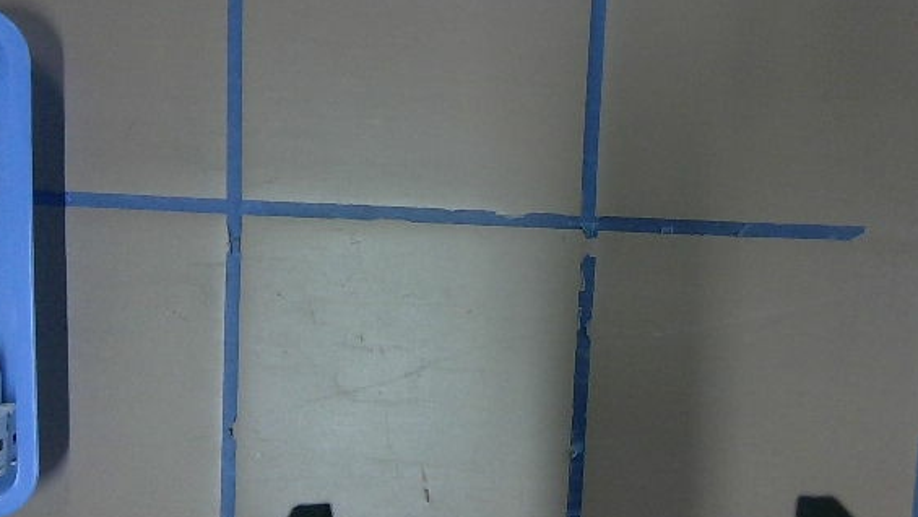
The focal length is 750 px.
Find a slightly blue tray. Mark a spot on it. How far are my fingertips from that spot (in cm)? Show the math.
Where the fingertips would meet: at (558, 514), depth ≈ 16.0 cm
Slightly blue tray: at (5, 335), depth ≈ 51.3 cm
Forward = object depth − fingertip depth = 51.3 − 16.0 = 35.3 cm
Right of the fingertips ≈ -35.2 cm
Down from the fingertips ≈ 0.6 cm
Total distance = √(forward² + right² + down²) = √(35.3² + (-35.2)² + 0.6²) = 49.9 cm
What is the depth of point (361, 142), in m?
0.503
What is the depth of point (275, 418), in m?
0.520
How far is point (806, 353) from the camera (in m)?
0.515
